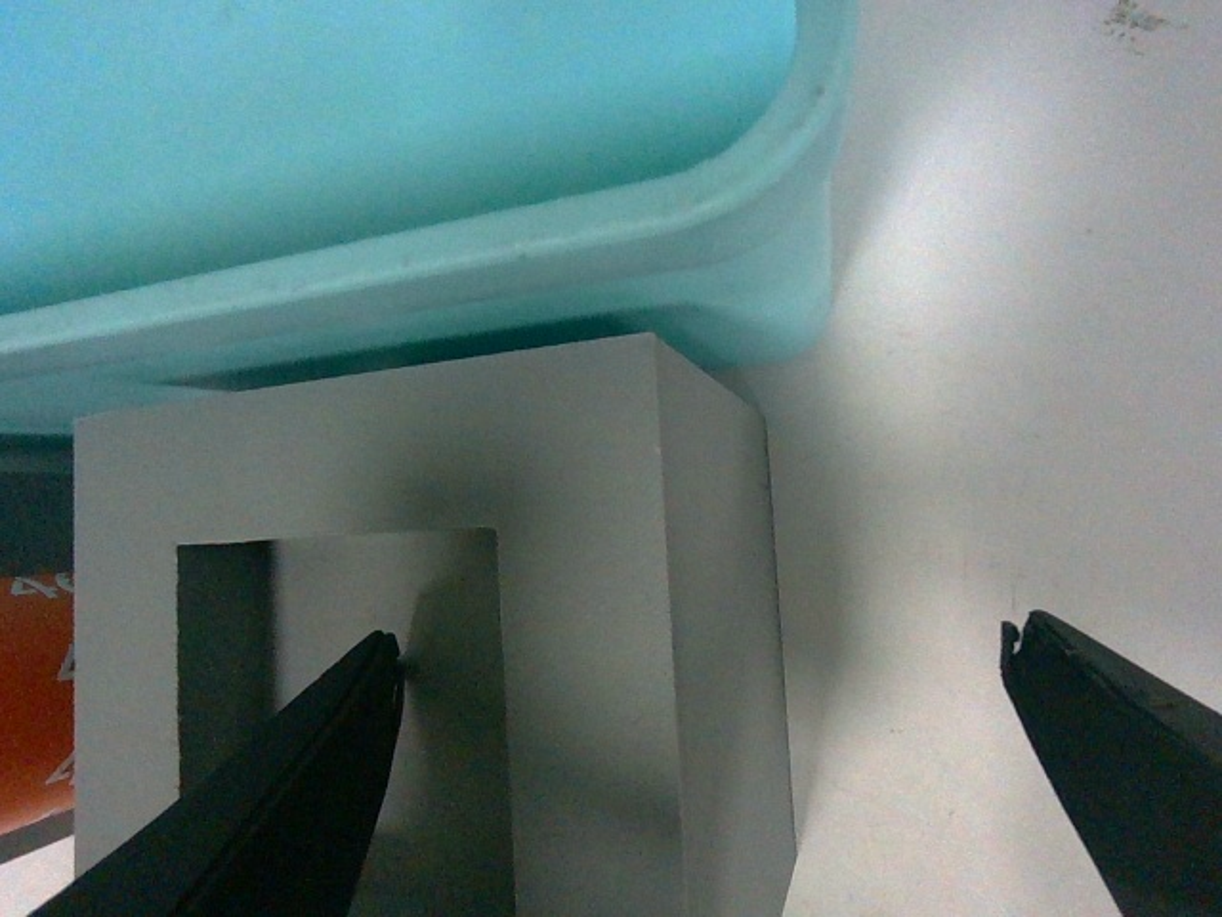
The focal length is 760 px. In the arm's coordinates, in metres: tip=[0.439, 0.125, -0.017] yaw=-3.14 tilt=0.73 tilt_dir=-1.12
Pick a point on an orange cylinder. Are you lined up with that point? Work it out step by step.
Orange cylinder: at (35, 602)
Spot straight below the gripper: (671, 638)
Offset right in the image ≈ -0.117 m
Offset up in the image ≈ -0.001 m
Image right, in the arm's axes = (cos(yaw), sin(yaw)) = (cos(-3.14), sin(-3.14)) = (-1.000, -0.002)
Image up, in the arm's axes = (-sin(yaw), cos(yaw)) = (0.002, -1.000)
Move = offset right · image right + offset up · image up = -0.117 · (-1.000, -0.002) + (-0.001) · (0.002, -1.000) = (0.117, 0.001) m
Goal = tip + move = (0.439, 0.125) + (0.117, 0.001) = (0.556, 0.126) m
Distance to move = √(0.117² + 0.001²) = 0.117 m
Lined up (within 0.02 m)? 0.117 ≥ 0.02, so no
